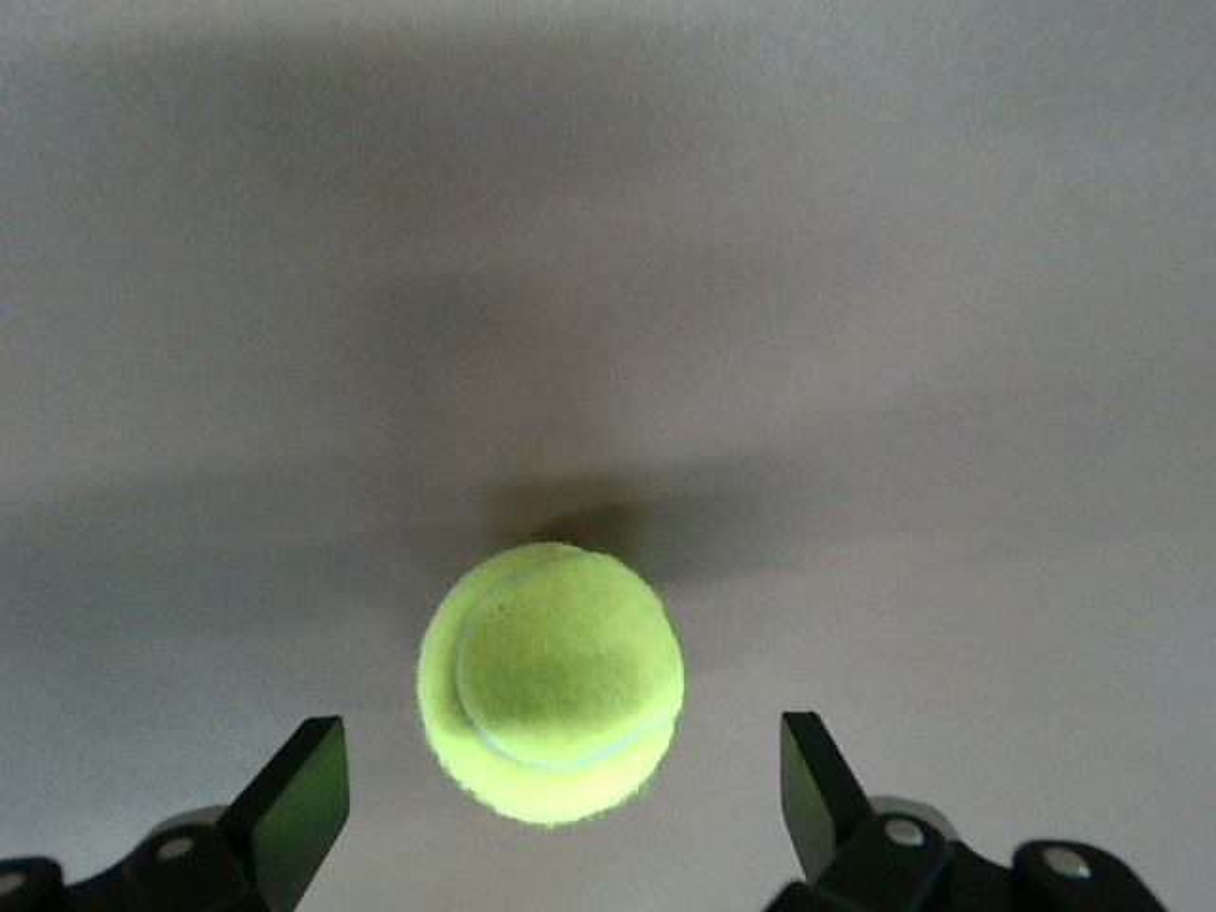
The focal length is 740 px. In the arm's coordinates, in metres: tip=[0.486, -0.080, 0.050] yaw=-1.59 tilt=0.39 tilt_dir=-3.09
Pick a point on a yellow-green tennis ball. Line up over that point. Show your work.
Yellow-green tennis ball: at (551, 669)
Where the gripper would land: (564, 726)
Offset right in the image ≈ -0.002 m
Offset up in the image ≈ 0.013 m
Image right, in the arm's axes = (cos(yaw), sin(yaw)) = (cos(-1.59), sin(-1.59)) = (-0.019, -1.000)
Image up, in the arm's axes = (-sin(yaw), cos(yaw)) = (1.000, -0.019)
Move = offset right · image right + offset up · image up = -0.002 · (-0.019, -1.000) + 0.013 · (1.000, -0.019) = (0.013, 0.002) m
New position = tip + move = (0.486, -0.080) + (0.013, 0.002) = (0.499, -0.078) m
Distance to move = √(0.013² + 0.002²) = 0.013 m
Lined up already (within 0.02 m)? 0.013 < 0.02, so yes
